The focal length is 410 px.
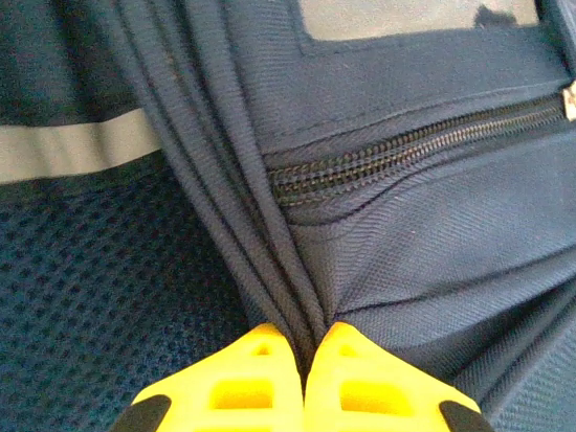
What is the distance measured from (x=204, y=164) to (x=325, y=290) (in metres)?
0.041

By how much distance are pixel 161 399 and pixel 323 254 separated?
0.166 ft

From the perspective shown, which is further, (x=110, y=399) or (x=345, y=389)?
(x=110, y=399)

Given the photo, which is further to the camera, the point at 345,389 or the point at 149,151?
the point at 149,151

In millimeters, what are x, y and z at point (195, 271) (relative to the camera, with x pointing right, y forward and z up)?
(-27, 120, -16)

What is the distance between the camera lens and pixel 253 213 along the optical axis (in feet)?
0.319

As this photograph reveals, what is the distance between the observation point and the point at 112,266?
10.9 cm

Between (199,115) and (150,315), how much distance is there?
0.183 feet

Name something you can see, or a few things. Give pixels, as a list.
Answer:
- pocket zip (427,141)

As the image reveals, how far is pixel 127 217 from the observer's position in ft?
0.369

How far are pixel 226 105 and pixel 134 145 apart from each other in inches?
1.35

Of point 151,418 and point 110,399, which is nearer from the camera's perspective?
point 151,418

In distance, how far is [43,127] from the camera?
4.09 inches

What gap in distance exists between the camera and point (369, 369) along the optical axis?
0.235 feet

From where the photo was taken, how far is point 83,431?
10.0cm

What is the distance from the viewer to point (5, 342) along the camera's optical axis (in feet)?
0.315

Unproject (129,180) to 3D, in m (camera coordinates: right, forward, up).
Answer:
(-0.043, 0.114, 0.010)

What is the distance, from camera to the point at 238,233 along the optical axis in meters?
0.095
